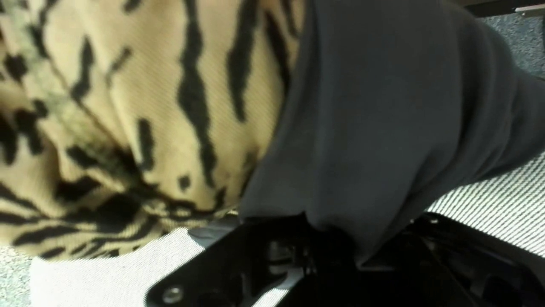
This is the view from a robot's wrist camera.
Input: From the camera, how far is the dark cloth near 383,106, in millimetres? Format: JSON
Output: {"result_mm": 74}
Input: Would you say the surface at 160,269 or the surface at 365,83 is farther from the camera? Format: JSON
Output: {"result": "surface at 160,269"}
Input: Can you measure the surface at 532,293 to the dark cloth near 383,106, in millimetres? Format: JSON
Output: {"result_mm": 73}
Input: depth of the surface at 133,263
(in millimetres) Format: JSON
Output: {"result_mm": 428}
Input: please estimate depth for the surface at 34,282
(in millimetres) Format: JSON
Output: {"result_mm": 432}
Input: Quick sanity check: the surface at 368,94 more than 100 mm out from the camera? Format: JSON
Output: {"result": false}
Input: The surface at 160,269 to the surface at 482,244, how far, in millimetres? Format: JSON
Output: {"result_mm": 421}
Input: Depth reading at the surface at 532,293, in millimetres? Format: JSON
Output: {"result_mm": 90}
